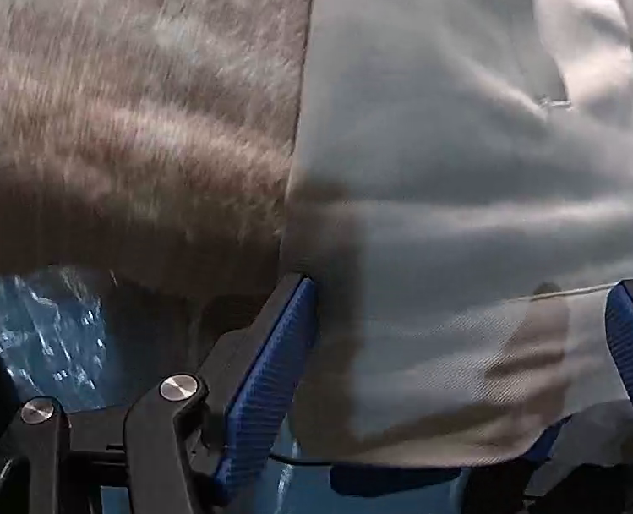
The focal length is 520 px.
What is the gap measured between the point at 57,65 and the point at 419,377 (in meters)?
0.115

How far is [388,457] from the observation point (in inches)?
5.10

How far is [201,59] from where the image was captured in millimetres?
124

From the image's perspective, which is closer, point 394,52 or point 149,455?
point 149,455

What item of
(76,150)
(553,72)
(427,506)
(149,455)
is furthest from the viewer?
(427,506)

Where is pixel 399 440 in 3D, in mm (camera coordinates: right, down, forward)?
(19, 48, 130)

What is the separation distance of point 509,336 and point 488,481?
501 mm

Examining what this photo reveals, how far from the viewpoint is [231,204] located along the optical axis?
126mm

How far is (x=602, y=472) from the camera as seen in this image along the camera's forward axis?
47.1cm

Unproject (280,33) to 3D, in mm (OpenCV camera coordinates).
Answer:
(-12, -60, 135)

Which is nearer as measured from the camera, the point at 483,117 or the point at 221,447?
the point at 221,447

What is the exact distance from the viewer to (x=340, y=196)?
0.124 meters

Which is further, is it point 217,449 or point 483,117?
point 483,117

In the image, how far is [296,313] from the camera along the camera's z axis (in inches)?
4.44

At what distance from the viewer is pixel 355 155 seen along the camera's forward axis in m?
0.124

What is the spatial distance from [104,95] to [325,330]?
0.251 feet

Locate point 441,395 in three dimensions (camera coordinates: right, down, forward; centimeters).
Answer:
(3.0, 3.6, 13.0)

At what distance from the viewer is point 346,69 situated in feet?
0.408

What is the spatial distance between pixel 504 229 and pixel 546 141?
0.102 ft

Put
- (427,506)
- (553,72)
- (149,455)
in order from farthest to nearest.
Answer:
(427,506), (553,72), (149,455)

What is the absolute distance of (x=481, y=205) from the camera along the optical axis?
12.9cm

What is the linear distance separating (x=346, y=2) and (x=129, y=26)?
0.057 m

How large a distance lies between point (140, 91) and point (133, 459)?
0.083 m
